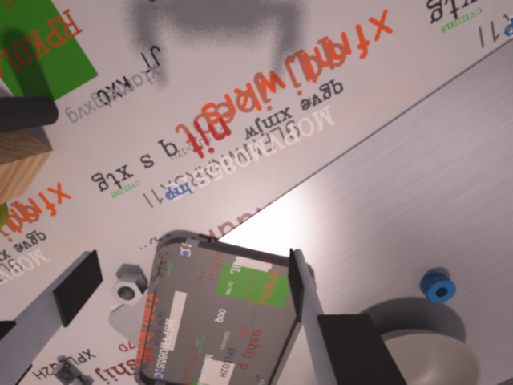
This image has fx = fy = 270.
[request] need the TCP aimed at the tray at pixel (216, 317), camera frame up or down?
[reply] down
[request] how about the gear, up or down from the gripper's centerline in the gripper cam?
[reply] down
[request] Is the bolt further left than the gripper is?
[reply] yes
[request] How far should the hand move laterally to line up with the cylinder, in cm?
[reply] 12.5 cm left
[request] Estimate the distance from the fingertips to the nut. In cm, please.
[reply] 19.5 cm
[request] Do we move right or left to line up with the bowl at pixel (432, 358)?
[reply] right
[request] Left/right offset of the gear with respect to the end effector, in cm?
[reply] 19.7 cm right
[request] Robot, how far forward along the gripper's pointing direction is the bowl from your fingertips, in cm?
[reply] 11.8 cm
